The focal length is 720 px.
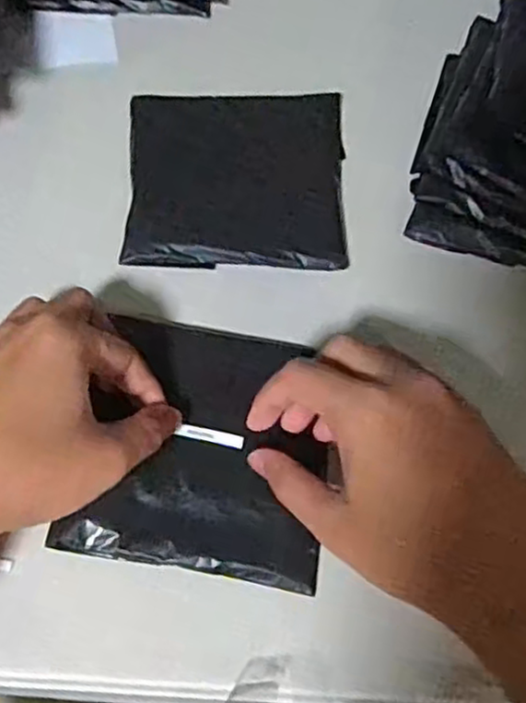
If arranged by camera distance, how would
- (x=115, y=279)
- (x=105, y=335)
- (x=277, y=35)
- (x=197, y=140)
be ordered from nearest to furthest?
(x=105, y=335)
(x=115, y=279)
(x=197, y=140)
(x=277, y=35)

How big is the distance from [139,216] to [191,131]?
7.3 centimetres

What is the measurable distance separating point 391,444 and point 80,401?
0.131m

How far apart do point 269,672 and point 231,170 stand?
290mm

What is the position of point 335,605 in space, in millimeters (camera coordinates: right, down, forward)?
(35, 126, 355)

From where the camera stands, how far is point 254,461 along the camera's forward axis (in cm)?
35.4

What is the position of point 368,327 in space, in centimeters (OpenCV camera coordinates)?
(6.0, -1.3, 42.2)

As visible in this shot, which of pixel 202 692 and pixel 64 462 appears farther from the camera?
pixel 202 692

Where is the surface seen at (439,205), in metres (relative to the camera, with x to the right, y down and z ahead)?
(0.101, -0.084, 0.437)

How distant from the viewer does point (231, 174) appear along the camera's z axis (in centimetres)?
45.3

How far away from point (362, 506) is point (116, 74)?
0.341m

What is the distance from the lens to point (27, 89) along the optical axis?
46.8cm

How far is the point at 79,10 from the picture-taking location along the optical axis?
50.1cm

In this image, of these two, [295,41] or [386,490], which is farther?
[295,41]

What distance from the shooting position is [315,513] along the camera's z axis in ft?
1.036

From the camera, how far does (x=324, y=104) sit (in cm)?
48.2

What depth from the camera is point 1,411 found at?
11.16 inches

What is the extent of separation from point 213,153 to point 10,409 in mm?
237

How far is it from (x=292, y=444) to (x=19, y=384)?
5.70 inches

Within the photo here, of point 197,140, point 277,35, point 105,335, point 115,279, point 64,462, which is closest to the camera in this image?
point 64,462

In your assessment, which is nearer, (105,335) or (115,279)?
(105,335)

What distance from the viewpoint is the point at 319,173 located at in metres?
0.461

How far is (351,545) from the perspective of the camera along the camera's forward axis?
30.0 cm
